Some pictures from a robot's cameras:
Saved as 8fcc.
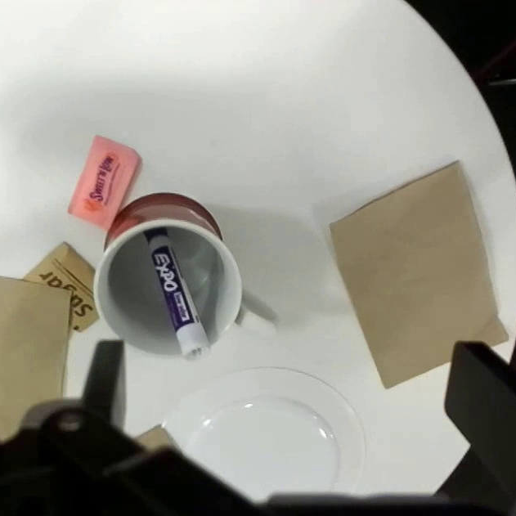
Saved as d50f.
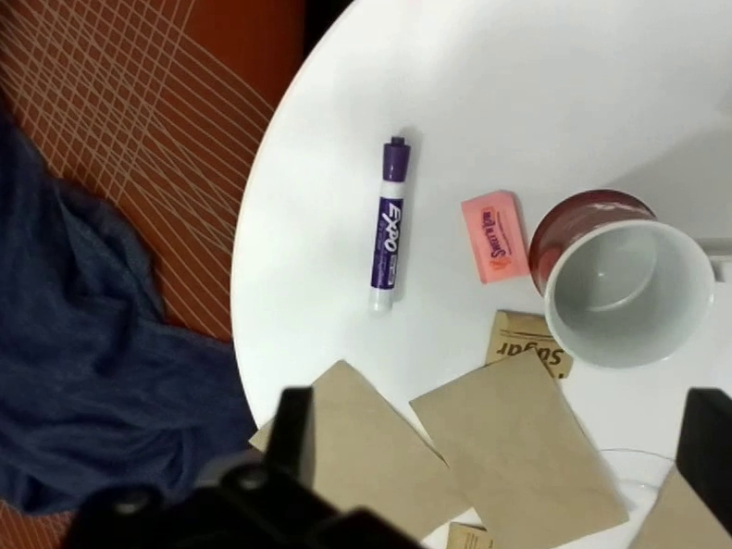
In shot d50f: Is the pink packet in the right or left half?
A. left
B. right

B. right

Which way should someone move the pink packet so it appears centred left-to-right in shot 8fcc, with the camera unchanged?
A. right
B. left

A. right

